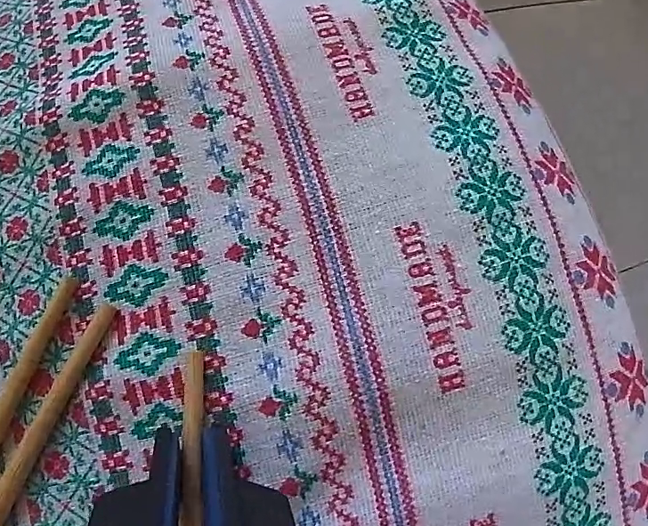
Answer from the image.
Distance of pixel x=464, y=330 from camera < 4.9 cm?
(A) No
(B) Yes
(A)

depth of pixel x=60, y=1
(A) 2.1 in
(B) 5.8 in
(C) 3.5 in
(B)

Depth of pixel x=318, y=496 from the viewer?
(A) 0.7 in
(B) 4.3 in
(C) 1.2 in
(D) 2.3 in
(B)

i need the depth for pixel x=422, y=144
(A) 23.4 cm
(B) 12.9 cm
(B)

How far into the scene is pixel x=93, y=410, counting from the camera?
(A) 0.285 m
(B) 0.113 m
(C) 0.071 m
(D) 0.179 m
(B)

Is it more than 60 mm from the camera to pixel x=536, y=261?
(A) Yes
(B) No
(A)

